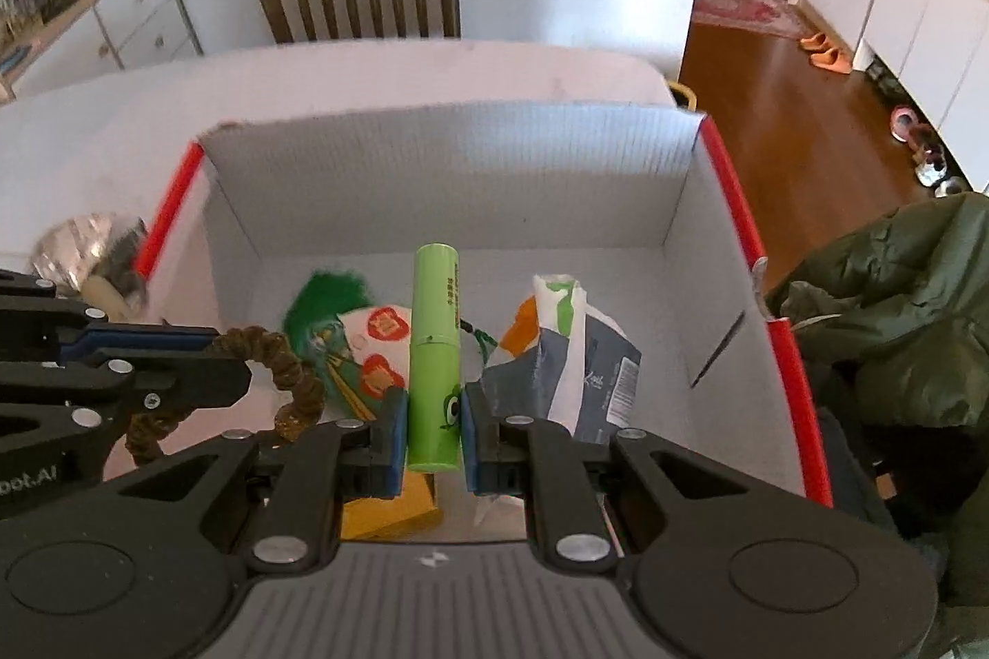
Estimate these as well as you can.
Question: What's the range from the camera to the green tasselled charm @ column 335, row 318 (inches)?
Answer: Estimated at 10.5 in.

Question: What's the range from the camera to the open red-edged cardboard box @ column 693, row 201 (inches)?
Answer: Estimated at 9.9 in.

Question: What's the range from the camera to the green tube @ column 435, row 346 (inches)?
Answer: Estimated at 6.1 in.

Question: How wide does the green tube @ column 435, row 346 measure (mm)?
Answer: 15 mm, roughly.

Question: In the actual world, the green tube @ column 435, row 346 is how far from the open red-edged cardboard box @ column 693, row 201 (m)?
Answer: It comes to 0.181 m.

